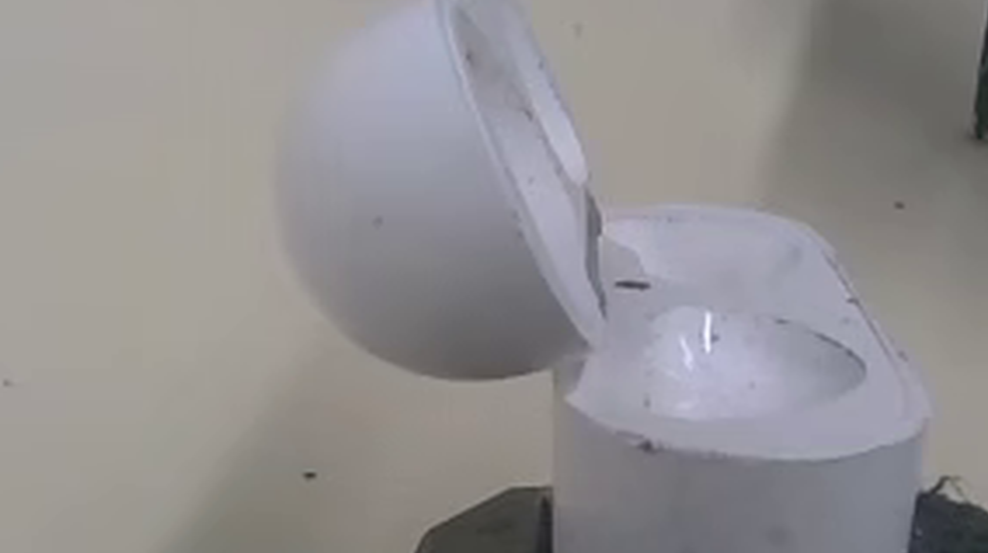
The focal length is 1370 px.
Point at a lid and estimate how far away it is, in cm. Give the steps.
Position in the image: (436, 210)
Edge pixels: (361, 32), (515, 375)
Apparent span = √((515 - 361)² + (375 - 32)²) = 376 px
Physical span ≈ 2.1 cm
Depth = focal length × physical span / apparent span = 1370 × 2.1 / 376 = 7.7 cm
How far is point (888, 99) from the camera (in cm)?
30.4
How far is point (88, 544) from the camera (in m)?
0.166
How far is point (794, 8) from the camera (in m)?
0.325
